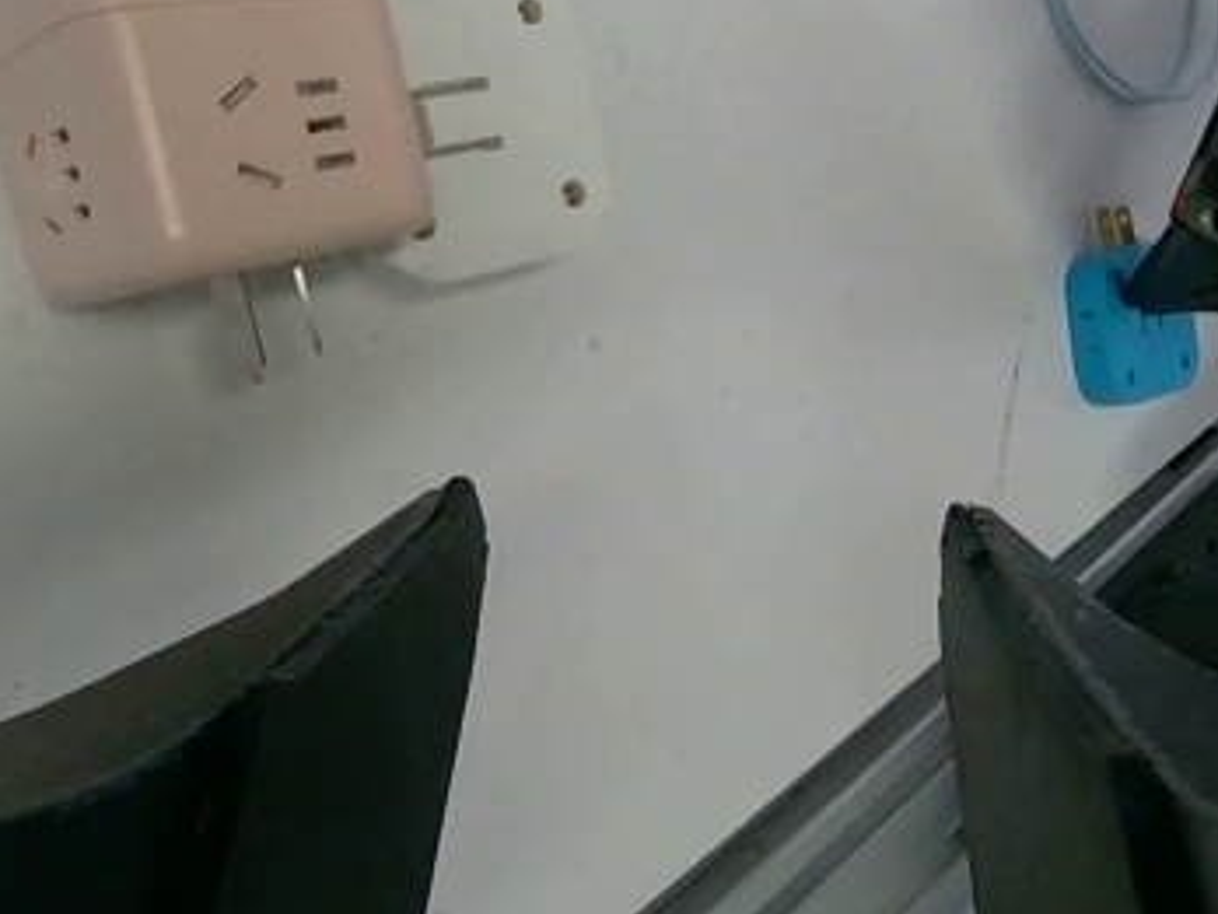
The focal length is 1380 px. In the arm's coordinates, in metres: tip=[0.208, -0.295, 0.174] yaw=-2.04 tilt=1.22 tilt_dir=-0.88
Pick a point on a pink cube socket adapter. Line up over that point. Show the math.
Pink cube socket adapter: at (194, 96)
Going straight down, the gripper lands at: (122, 544)
Error right in the image ~ -0.017 m, ignoring height (the point only appears right of the landing spot because of the viewpoint)
Error up in the image ~ 0.070 m
Image right, in the arm's axes = (cos(yaw), sin(yaw)) = (cos(-2.04), sin(-2.04)) = (-0.452, -0.892)
Image up, in the arm's axes = (-sin(yaw), cos(yaw)) = (0.892, -0.452)
Move = error right * image right + error up * image up = -0.017 * (-0.452, -0.892) + 0.070 * (0.892, -0.452) = (0.070, -0.016) m
Target = tip + move = (0.208, -0.295) + (0.070, -0.016) = (0.278, -0.311) m
Length of the move = sqrt(0.070**2 + (-0.016)**2) = 0.072 m
Lined up already (within 0.02 m)? 0.072 >= 0.02, so no
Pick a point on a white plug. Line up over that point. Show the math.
White plug: at (509, 148)
Going straight down, the gripper lands at: (122, 544)
Error right in the image ~ 0.059 m
Error up in the image ~ 0.084 m
Image right, in the arm's axes = (cos(yaw), sin(yaw)) = (cos(-2.04), sin(-2.04)) = (-0.452, -0.892)
Image up, in the arm's axes = (-sin(yaw), cos(yaw)) = (0.892, -0.452)
Move = error right * image right + error up * image up = 0.059 * (-0.452, -0.892) + 0.084 * (0.892, -0.452) = (0.048, -0.091) m
Target = tip + move = (0.208, -0.295) + (0.048, -0.091) = (0.256, -0.386) m
Length of the move = sqrt(0.048**2 + (-0.091)**2) = 0.103 m
Lined up already (within 0.02 m)? 0.103 >= 0.02, so no
